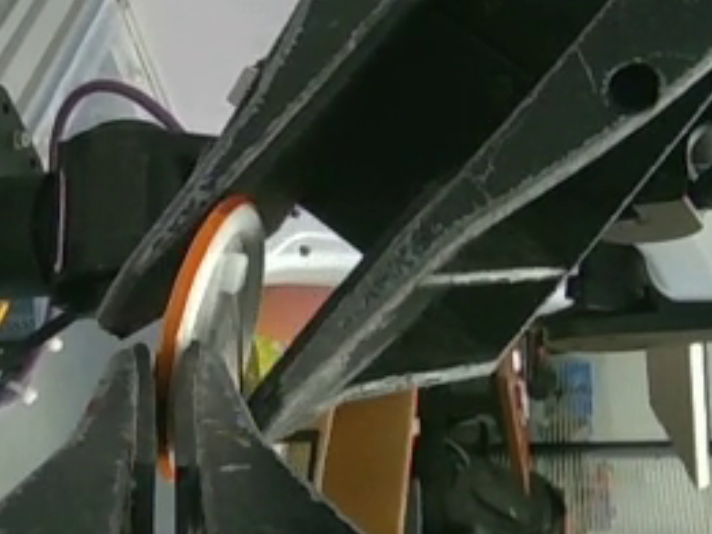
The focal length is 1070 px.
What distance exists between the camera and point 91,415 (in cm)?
10.8

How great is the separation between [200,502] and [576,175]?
126 millimetres

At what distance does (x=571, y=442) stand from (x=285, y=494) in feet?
13.981

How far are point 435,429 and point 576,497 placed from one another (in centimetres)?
87.1

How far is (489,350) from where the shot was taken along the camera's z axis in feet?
0.696

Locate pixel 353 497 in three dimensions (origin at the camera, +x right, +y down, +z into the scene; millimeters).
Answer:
(-7, 243, 1157)

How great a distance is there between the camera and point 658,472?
13.861 feet

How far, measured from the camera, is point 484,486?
362.9 centimetres

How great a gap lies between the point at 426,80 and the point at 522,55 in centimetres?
1.9

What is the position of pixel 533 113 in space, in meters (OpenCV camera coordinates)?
(0.027, -0.024, 0.174)

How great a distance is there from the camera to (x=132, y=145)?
46.9 centimetres

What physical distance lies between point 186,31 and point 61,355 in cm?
29.0

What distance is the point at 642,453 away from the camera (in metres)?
4.239

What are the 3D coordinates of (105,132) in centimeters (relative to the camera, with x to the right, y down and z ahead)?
(-11.3, -6.1, 46.9)

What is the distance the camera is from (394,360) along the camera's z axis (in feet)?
0.632

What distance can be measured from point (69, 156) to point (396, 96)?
297mm

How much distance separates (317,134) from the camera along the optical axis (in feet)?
0.606

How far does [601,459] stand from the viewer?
4.277 m
